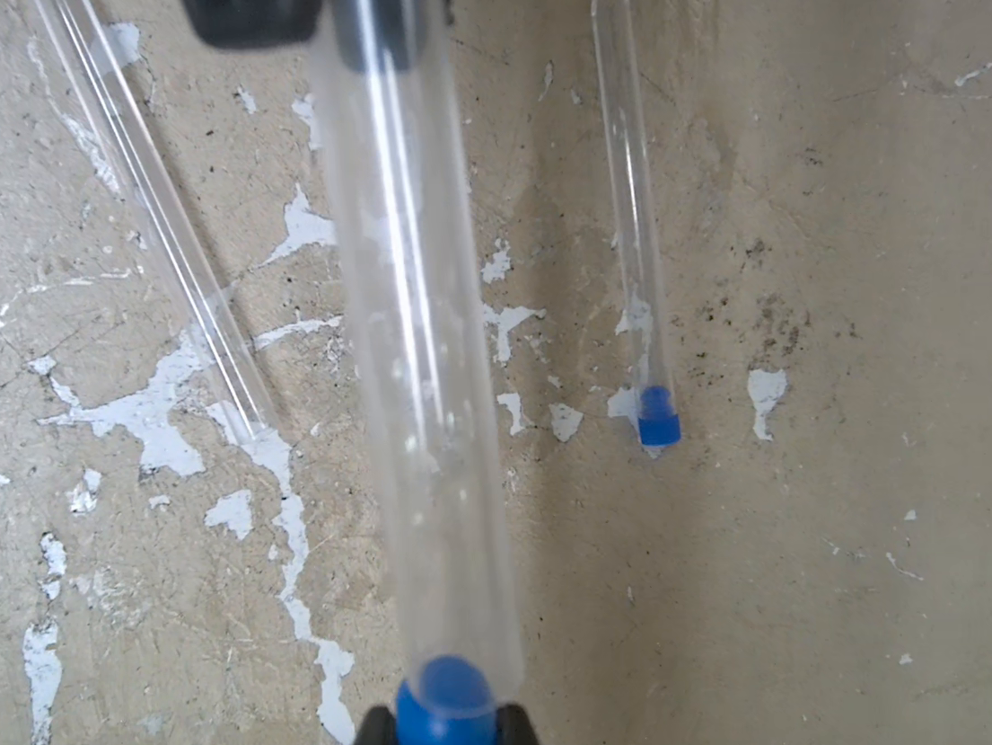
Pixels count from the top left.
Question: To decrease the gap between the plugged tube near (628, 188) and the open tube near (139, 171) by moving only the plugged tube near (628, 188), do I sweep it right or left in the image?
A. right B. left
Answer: B

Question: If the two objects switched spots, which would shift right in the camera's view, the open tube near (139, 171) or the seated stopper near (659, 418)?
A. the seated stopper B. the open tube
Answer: B

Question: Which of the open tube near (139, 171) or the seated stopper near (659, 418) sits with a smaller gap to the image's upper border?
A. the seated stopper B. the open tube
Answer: B

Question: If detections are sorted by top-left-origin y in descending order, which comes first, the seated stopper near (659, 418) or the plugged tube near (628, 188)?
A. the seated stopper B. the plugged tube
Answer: A

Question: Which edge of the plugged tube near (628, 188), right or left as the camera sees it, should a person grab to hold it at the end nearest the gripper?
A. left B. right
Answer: A

